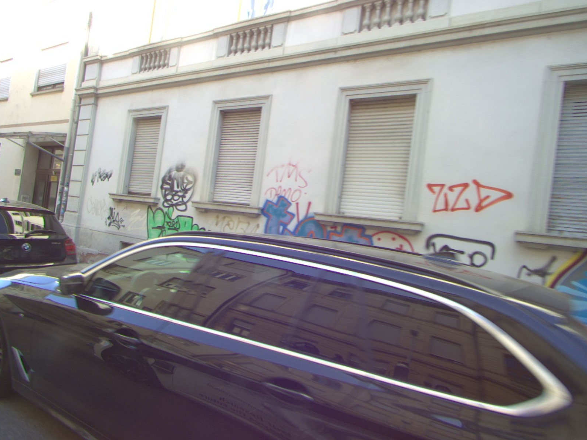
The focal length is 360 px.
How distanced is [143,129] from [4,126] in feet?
23.5

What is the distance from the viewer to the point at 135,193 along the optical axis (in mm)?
8594

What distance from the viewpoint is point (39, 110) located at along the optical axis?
430 inches

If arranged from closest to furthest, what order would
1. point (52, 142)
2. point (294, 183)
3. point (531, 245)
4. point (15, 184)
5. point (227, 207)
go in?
point (531, 245) < point (294, 183) < point (227, 207) < point (52, 142) < point (15, 184)

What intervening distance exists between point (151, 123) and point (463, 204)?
6989 millimetres

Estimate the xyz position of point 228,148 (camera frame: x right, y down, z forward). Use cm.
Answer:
(-133, -138, 728)

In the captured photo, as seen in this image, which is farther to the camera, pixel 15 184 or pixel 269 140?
pixel 15 184

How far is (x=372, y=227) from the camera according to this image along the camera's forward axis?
18.2 ft

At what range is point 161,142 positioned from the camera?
805 cm

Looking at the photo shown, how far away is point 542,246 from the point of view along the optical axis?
4482 millimetres

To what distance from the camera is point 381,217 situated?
5.69 m

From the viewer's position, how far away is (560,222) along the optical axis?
4.61m

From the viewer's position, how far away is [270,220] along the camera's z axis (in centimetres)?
649

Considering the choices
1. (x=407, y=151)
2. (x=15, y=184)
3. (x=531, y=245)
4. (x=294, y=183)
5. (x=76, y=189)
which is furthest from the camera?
(x=15, y=184)

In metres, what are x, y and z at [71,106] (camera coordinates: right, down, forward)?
(-6.14, -3.01, 9.82)

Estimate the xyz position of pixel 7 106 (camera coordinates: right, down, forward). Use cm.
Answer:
(-978, -374, 1205)

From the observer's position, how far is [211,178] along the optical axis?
23.8ft

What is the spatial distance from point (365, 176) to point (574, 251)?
279 centimetres

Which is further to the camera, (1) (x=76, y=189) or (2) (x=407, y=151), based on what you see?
(1) (x=76, y=189)

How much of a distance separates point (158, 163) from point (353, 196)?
4633 millimetres

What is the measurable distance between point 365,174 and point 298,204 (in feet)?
4.00

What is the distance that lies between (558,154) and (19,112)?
1430 cm

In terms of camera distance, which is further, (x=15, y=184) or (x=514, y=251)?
(x=15, y=184)
